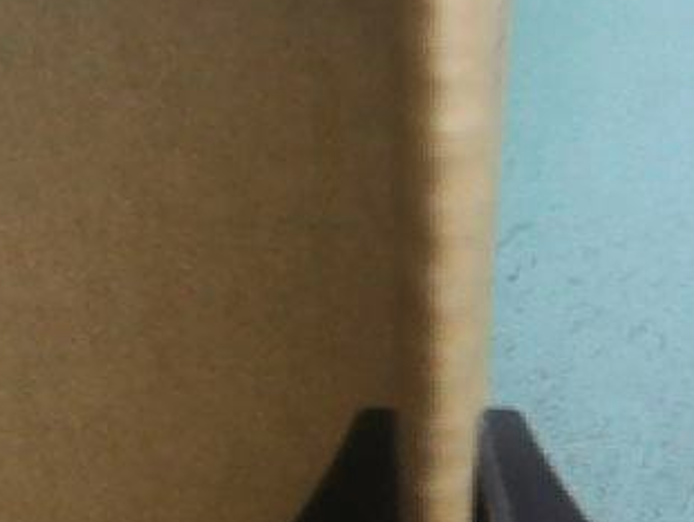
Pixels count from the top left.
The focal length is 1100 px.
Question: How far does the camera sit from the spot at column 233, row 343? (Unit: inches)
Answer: 7.2

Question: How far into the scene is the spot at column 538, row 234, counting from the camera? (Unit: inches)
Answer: 16.7

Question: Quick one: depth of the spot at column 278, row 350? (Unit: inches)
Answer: 7.2

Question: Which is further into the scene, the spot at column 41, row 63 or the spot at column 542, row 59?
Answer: spot at column 542, row 59

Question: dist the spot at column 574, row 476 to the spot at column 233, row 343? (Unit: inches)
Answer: 9.2

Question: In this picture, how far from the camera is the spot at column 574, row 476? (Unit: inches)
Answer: 15.2

